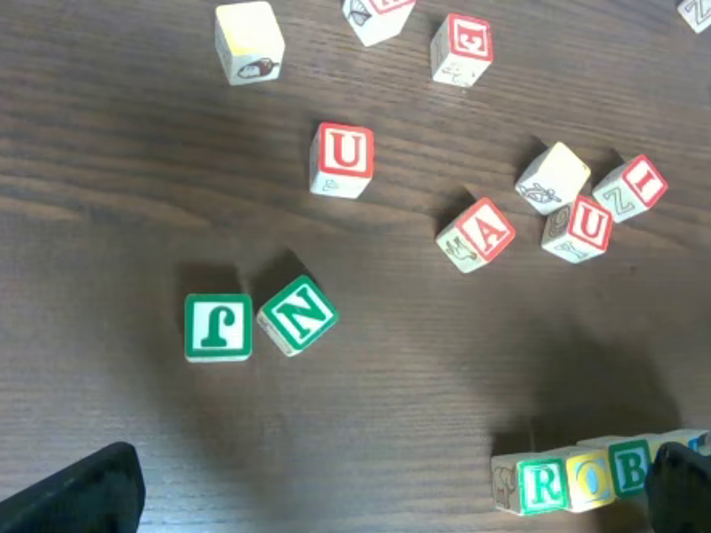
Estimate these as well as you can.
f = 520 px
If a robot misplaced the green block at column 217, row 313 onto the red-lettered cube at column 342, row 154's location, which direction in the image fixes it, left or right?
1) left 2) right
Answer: 1
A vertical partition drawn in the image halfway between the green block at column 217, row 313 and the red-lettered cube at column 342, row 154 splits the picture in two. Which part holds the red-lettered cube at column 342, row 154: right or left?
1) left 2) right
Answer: 2
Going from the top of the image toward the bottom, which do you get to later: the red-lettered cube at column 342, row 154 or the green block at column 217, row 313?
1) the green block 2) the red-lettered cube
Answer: 1
